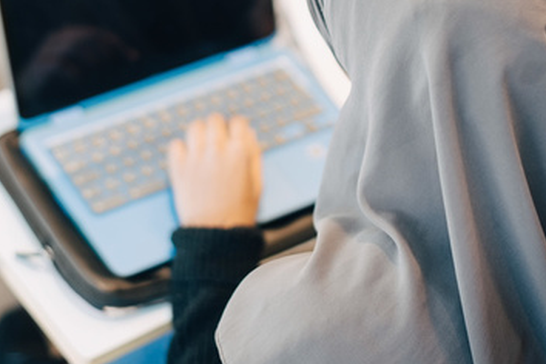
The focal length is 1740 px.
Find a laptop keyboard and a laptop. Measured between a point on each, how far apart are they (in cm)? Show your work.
Laptop keyboard: pixel (150, 136), depth ~ 164.0 cm
Laptop: pixel (153, 56), depth ~ 168.9 cm
Offset in the image plane ~ 7.5 cm
Depth offset = 168.9 - 164.0 = 4.9 cm
Straight-line distance = sqrt(offset in the image plane**2 + depth offset**2) = sqrt(7.5**2 + 4.9**2) = 9.0 cm
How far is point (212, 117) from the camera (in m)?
1.627
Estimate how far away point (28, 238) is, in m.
1.578
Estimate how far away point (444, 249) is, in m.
1.282
